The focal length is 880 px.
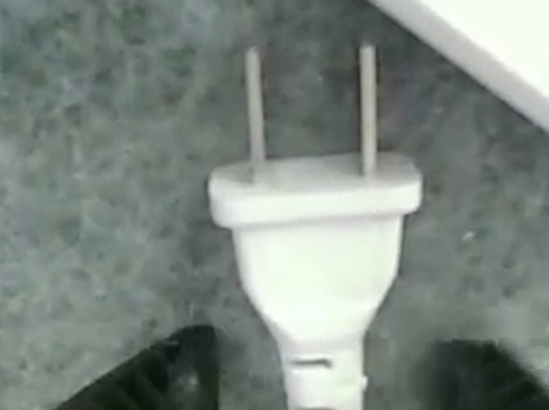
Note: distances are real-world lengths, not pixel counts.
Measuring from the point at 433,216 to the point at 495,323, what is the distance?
1.9 centimetres

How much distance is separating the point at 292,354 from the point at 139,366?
0.064 ft

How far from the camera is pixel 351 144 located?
0.354 ft

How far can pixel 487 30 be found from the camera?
0.084m

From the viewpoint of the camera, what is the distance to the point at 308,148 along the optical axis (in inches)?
4.24

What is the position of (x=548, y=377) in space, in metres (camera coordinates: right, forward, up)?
(0.039, 0.124, -0.025)

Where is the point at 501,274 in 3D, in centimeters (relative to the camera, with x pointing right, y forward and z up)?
(3.0, 11.7, -0.9)

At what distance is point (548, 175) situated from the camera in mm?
112

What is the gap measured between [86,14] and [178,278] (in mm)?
35

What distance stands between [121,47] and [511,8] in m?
0.044

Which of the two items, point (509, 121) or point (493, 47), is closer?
point (493, 47)

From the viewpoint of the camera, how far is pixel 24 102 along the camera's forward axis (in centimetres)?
10.2

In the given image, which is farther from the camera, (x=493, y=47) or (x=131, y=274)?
(x=131, y=274)

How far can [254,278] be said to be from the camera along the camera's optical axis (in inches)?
4.01

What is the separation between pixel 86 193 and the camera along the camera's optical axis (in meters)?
0.107

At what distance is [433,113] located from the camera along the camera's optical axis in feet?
0.354

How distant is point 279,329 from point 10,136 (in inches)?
1.54

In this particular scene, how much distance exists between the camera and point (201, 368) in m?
0.111

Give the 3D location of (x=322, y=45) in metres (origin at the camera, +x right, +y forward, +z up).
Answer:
(0.006, 0.103, 0.019)

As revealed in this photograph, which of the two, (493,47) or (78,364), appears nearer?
(493,47)
